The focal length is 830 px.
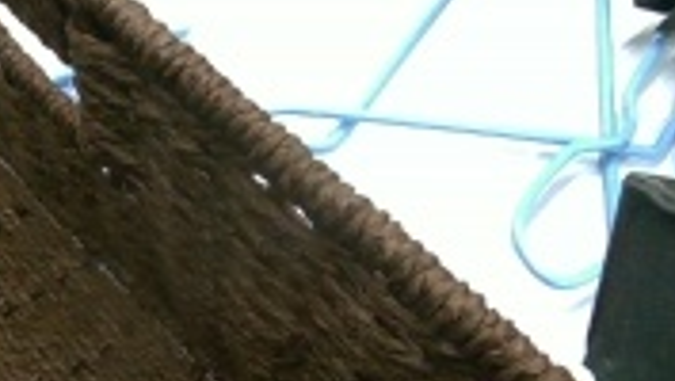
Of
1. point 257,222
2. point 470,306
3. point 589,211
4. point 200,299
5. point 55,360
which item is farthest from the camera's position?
point 589,211

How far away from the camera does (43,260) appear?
0.793ft

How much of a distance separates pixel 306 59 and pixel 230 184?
6.74 inches

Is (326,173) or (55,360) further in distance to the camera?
(55,360)

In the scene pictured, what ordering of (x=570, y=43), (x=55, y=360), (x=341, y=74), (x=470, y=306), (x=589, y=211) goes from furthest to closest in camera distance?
(x=570, y=43)
(x=341, y=74)
(x=589, y=211)
(x=55, y=360)
(x=470, y=306)

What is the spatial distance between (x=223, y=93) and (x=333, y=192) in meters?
0.027

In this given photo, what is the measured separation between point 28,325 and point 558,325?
0.519 feet

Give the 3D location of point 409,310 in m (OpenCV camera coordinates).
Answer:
(0.011, 0.018, 0.127)

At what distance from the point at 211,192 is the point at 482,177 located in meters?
0.151

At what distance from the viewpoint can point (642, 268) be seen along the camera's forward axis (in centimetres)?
9.5

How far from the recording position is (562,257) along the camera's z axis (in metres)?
0.275

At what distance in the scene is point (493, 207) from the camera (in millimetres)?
283

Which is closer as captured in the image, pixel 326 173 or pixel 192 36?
pixel 326 173

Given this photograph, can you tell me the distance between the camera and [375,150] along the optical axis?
0.957ft

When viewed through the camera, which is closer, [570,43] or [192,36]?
[192,36]

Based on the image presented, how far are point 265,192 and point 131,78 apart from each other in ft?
0.121

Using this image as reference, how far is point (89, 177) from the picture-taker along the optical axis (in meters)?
0.209

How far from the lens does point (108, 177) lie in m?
0.196

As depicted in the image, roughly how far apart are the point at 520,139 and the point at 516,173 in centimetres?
1.5

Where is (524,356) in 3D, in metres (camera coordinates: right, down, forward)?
(0.025, 0.023, 0.115)

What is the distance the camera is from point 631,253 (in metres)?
0.096

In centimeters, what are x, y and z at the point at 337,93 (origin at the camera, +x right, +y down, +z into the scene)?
(-0.1, -3.4, 30.5)

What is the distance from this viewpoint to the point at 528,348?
0.116m
